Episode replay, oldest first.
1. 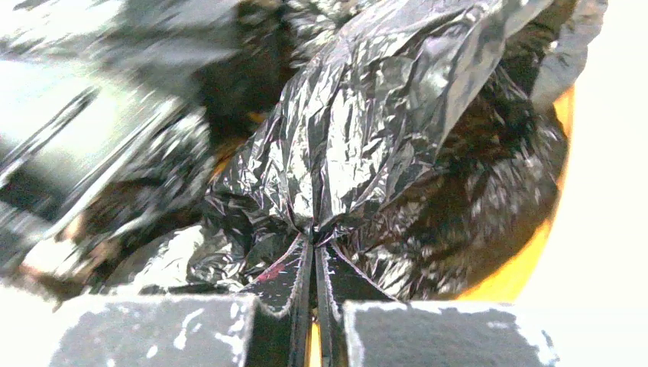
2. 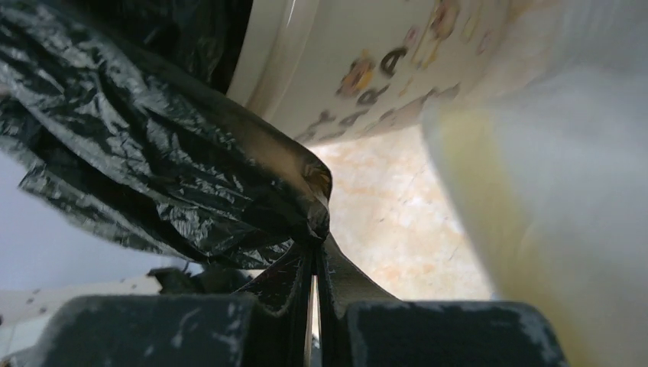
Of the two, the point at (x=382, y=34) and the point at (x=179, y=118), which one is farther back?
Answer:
point at (x=382, y=34)
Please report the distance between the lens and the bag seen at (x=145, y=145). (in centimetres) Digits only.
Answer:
11.0
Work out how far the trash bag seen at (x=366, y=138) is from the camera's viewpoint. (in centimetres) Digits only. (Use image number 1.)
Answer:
12.1
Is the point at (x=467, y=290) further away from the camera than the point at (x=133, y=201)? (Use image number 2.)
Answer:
Yep
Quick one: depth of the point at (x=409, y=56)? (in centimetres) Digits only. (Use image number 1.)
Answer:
11.8
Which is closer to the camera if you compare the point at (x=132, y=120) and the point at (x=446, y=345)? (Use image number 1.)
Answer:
point at (x=446, y=345)
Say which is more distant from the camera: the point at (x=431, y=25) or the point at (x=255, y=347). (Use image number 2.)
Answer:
point at (x=431, y=25)
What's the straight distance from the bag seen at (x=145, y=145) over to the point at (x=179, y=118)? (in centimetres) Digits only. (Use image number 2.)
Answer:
1.6
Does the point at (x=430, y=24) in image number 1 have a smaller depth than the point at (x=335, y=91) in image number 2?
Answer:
Yep
